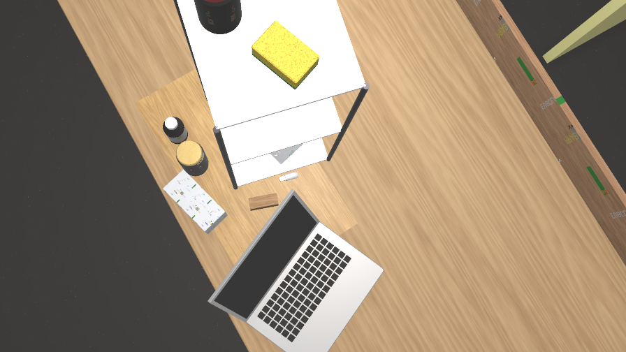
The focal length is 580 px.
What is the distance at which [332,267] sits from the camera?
1.514 m

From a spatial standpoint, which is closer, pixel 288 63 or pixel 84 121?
pixel 288 63

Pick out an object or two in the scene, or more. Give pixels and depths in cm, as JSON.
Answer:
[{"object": "bottle", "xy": [175, 130], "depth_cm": 145.4}, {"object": "jar", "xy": [192, 158], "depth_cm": 140.4}, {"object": "block", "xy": [263, 202], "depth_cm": 150.5}, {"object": "laptop", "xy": [297, 281], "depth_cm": 150.1}]

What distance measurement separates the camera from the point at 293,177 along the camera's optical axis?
1.546 meters

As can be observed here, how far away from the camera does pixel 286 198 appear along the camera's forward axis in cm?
136.4

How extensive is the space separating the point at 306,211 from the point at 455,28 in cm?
70.7

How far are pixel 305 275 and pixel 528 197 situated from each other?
65.4cm

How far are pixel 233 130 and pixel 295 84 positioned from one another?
1.141ft

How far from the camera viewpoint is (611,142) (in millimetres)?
2535

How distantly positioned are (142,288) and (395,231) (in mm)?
1179

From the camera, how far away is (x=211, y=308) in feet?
7.474

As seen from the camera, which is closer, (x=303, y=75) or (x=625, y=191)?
(x=303, y=75)

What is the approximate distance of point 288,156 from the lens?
1.562 m

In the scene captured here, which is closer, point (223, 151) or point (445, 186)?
point (223, 151)

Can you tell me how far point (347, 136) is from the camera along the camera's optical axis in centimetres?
159.3

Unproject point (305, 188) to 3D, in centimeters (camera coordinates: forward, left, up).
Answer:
(155.8, 2.0, -3.3)

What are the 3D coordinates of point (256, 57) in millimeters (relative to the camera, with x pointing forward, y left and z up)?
(971, 95, 198)

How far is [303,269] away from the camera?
1.507m
